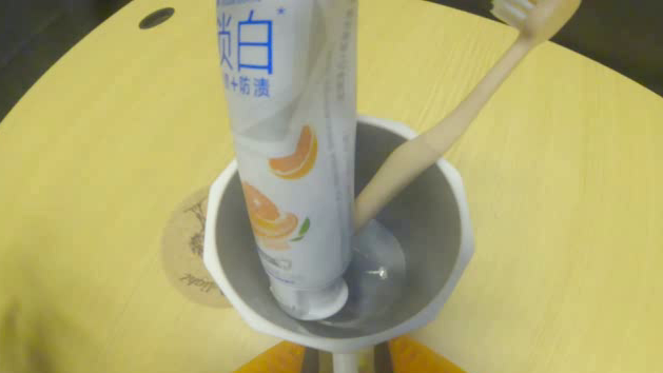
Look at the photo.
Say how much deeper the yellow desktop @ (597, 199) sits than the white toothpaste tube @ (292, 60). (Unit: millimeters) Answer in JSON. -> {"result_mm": 146}
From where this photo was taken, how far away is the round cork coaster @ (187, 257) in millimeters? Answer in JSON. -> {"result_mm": 220}
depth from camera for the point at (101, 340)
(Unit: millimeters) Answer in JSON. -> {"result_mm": 195}
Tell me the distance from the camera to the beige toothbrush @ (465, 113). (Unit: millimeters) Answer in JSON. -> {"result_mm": 86}
